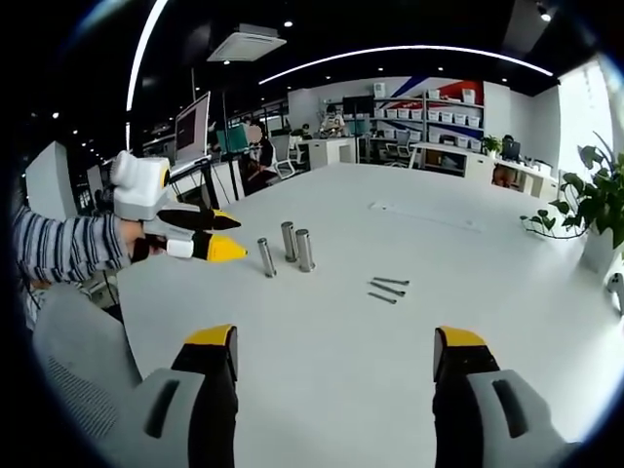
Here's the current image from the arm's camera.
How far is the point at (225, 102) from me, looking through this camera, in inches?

60.3 in, roughly.

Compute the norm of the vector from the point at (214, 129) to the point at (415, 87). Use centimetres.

That's roughly 495.5 cm.

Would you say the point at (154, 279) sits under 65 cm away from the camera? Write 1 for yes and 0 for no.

1

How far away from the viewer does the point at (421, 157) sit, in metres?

4.087 m, roughly.

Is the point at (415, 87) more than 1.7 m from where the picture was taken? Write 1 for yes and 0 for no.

1

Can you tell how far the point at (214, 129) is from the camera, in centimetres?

Approximately 172.2 cm.

